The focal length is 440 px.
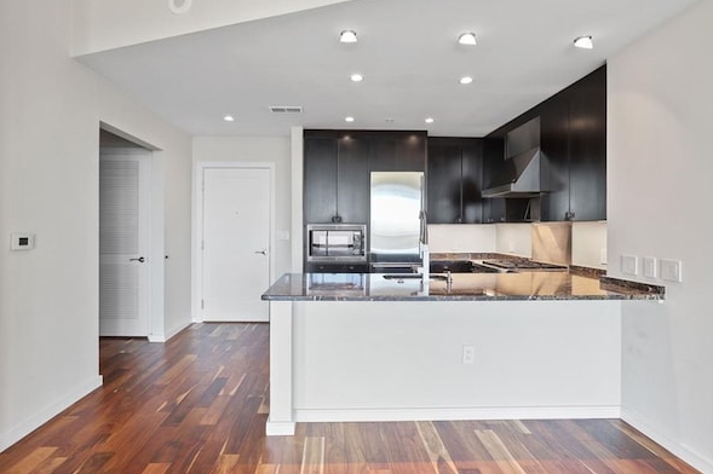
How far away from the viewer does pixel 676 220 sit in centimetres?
242

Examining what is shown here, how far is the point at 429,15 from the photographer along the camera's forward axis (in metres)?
2.41

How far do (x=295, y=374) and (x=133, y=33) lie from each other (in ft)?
7.70

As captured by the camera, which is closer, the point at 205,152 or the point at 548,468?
the point at 548,468

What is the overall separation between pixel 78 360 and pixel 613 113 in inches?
158

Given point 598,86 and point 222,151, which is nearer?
point 598,86

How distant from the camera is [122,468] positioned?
7.21 feet

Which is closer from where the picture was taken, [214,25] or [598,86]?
[214,25]

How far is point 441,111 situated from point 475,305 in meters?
2.29

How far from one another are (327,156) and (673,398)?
12.5 ft

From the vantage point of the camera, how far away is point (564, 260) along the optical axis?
14.6ft

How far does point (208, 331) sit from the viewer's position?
16.7 ft

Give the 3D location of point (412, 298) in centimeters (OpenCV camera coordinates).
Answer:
(31, 34, 249)

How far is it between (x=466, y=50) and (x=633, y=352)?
7.06ft

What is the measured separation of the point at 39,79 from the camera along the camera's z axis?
8.58 feet

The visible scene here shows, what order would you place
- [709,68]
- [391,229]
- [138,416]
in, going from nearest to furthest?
[709,68], [138,416], [391,229]

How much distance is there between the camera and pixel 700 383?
228 cm

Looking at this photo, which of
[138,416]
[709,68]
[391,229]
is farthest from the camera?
[391,229]

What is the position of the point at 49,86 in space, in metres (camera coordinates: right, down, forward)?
(-1.92, -0.94, 2.71)

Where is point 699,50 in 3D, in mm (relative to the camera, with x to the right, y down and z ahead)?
(1738, -950, 2281)

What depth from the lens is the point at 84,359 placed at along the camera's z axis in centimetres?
312

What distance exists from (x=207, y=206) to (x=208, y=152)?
671 mm

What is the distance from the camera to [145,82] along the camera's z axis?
11.4 ft
